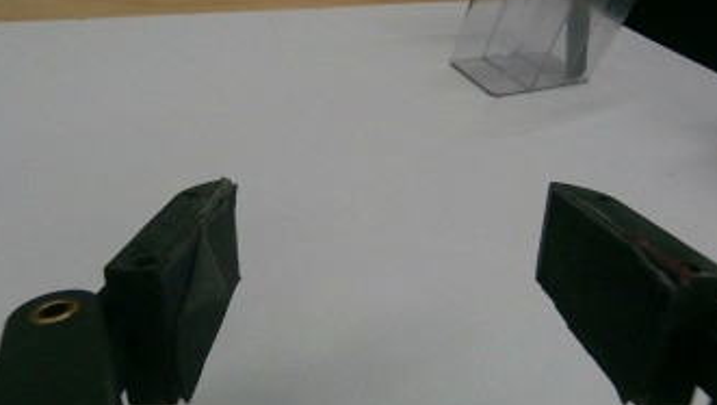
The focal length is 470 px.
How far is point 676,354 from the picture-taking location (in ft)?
0.234

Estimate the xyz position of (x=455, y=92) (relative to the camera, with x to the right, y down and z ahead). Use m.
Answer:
(0.076, -0.086, 0.368)

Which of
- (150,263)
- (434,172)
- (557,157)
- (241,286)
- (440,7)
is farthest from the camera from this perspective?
(440,7)

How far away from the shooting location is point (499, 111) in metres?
0.358

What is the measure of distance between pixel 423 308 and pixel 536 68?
9.82 inches

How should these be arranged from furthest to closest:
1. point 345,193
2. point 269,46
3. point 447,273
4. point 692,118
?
point 692,118
point 269,46
point 345,193
point 447,273

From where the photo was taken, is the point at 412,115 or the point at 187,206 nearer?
the point at 187,206

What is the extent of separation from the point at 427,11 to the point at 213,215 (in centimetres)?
46.9

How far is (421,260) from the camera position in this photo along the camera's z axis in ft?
0.752

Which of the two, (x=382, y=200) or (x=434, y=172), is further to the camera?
(x=434, y=172)

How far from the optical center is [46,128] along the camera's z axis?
24.3 cm

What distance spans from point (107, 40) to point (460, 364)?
311mm

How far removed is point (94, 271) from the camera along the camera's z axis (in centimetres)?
18.7

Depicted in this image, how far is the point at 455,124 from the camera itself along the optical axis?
1.085ft

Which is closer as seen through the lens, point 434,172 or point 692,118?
point 434,172

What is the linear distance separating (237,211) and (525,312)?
0.471 feet

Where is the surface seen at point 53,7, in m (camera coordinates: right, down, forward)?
(-0.256, -0.163, 0.378)

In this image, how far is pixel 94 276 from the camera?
18.6cm

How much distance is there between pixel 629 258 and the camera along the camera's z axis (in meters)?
0.076

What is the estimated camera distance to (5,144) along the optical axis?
228 millimetres

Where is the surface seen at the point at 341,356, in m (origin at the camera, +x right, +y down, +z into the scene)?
(-0.007, 0.060, 0.184)

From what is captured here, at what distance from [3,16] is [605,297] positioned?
44.9 cm

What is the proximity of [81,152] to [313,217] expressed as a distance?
4.89 inches
